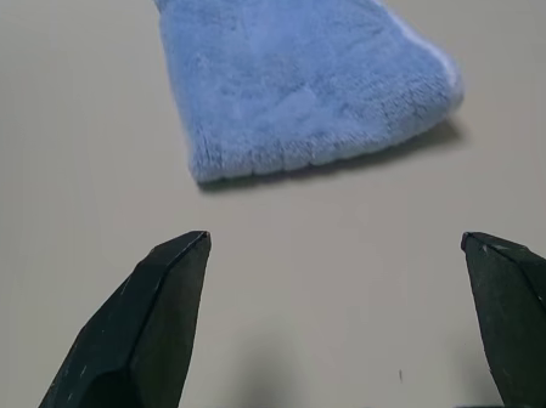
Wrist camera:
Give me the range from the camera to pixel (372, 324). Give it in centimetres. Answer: 16.4 cm
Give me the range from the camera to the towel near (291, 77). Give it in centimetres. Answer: 23.2 cm
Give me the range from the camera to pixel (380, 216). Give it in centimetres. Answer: 19.2 cm
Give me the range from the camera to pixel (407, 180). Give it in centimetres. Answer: 20.5 cm
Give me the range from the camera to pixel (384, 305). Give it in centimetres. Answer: 16.9 cm
